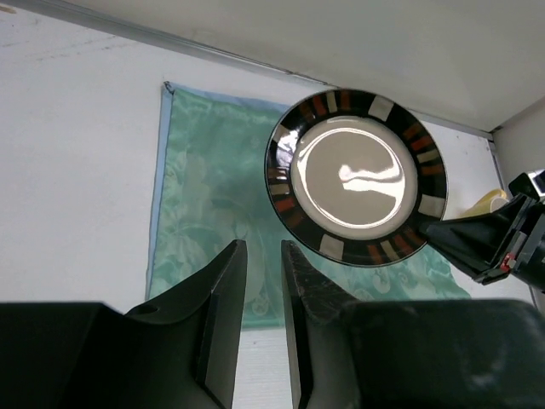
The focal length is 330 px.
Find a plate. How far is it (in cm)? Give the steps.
Position in the image: (356, 175)
Opposite edges: (275, 127), (425, 221)
Size in pixels = sqrt((425 - 275)^2 + (221 - 127)^2) = 177 px
Real size ≈ 20.6 cm
Depth = focal length * real size / size in pixels = 330 * 20.6 / 177 = 38.4 cm
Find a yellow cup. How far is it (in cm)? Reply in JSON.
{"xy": [495, 199], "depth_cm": 62.4}
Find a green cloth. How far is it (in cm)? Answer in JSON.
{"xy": [215, 200], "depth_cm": 51.2}
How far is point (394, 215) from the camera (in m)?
0.39
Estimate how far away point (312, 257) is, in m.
0.54
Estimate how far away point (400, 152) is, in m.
0.41
